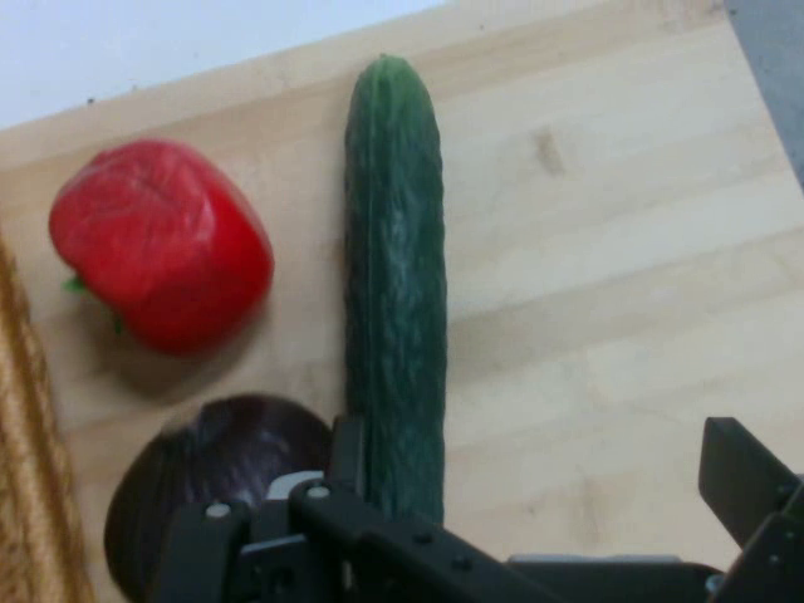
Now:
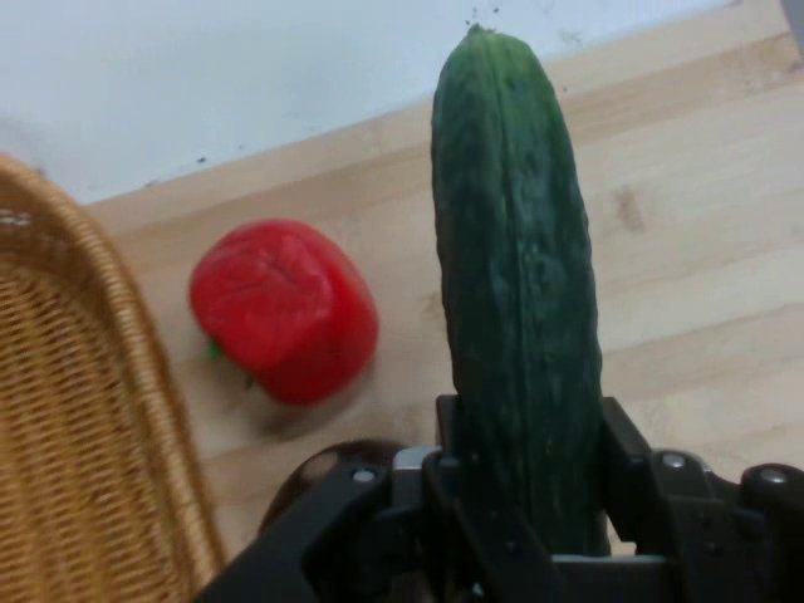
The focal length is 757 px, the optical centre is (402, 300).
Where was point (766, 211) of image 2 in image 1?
[691, 154]
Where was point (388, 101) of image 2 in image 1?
[294, 38]
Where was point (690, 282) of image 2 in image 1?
[613, 226]
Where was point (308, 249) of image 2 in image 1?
[188, 166]
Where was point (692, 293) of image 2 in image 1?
[615, 238]
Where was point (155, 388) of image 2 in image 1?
[2, 325]
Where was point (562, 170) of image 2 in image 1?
moved
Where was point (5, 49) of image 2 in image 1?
out of view
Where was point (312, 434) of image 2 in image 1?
[197, 395]
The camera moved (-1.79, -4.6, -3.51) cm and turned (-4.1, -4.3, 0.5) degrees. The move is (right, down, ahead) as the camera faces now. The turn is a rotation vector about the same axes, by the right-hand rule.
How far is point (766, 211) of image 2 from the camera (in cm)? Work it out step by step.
Same point in image 1: (691, 154)
Lens distortion: small
With the camera's turn undone = (691, 154) rotated by (4.1, 4.3, -0.5) degrees = (762, 88)
Parallax in y = 88 - 211 = -123 px
Pixels from centre = 88 - 300 = -212 px
Depth = (focal length · move down - pixels from centre · move ahead) / parallax = (757 · (-4.6) - (-212) · (-3.51)) / (-123) = (-3482.2 - 744.12) / (-123) = -4226.32 / (-123) = 34.4 cm
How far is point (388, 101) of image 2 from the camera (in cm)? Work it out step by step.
Same point in image 1: (294, 38)
Lens distortion: small
With the camera's turn undone = (294, 38) rotated by (4.1, 4.3, -0.5) degrees = (347, -21)
Parallax in y = -21 - 101 = -122 px
Pixels from centre = -21 - 300 = -321 px
Depth = (focal length · move down - pixels from centre · move ahead) / parallax = (757 · (-4.6) - (-321) · (-3.51)) / (-122) = (-3482.2 - 1126.71) / (-122) = -4608.91 / (-122) = 37.8 cm
